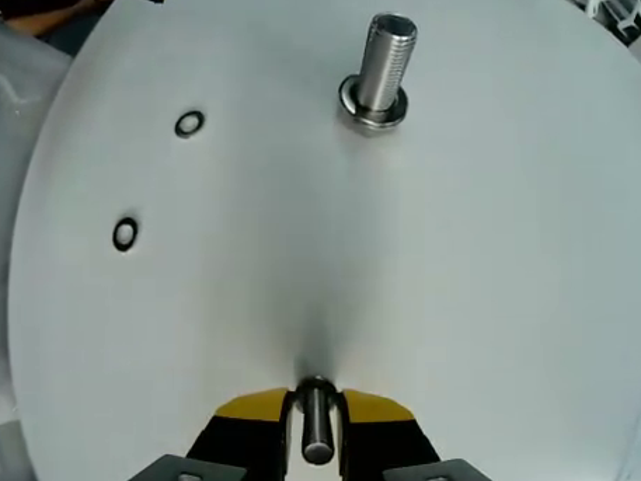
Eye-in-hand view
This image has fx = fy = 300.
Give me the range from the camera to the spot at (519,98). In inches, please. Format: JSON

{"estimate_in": 6.6}

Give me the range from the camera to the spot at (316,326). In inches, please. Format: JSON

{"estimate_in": 5.2}

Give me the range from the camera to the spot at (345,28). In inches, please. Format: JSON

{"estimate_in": 6.8}

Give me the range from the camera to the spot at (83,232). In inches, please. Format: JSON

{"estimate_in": 5.5}

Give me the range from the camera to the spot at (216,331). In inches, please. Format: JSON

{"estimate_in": 5.2}

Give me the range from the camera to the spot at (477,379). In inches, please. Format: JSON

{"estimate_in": 5.1}

